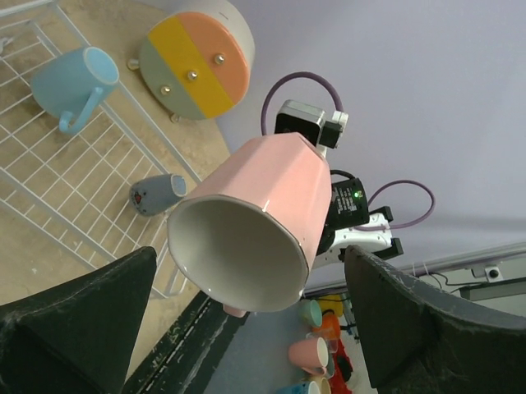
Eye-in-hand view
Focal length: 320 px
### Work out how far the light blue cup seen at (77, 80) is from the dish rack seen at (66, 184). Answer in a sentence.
The vector from the light blue cup seen at (77, 80) to the dish rack seen at (66, 184) has a length of 17.1 cm.

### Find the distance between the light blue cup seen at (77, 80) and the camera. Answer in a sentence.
The depth of the light blue cup seen at (77, 80) is 43.8 cm.

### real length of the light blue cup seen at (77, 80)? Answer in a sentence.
Judging from the image, the light blue cup seen at (77, 80) is about 12.2 cm long.

